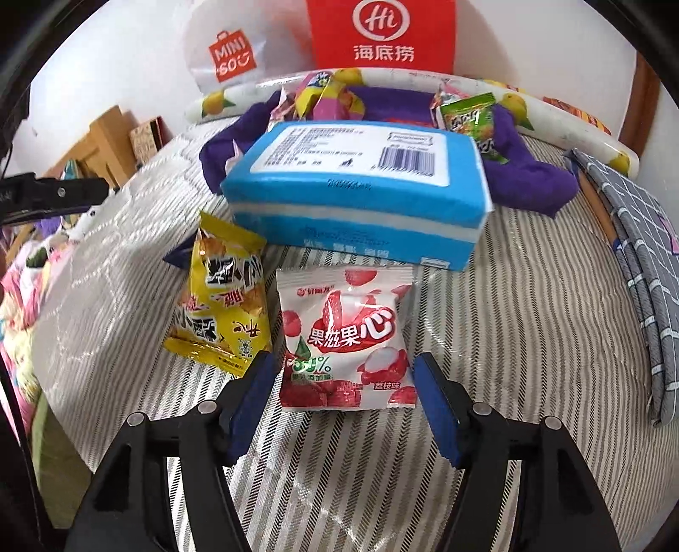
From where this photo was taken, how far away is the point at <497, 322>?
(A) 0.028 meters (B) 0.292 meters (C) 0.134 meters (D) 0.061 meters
(C)
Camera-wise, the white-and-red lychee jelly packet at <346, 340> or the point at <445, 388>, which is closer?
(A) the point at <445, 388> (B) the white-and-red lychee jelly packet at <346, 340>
(A)
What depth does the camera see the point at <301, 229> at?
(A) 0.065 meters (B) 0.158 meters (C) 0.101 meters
(B)
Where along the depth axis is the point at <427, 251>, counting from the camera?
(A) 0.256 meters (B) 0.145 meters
(B)
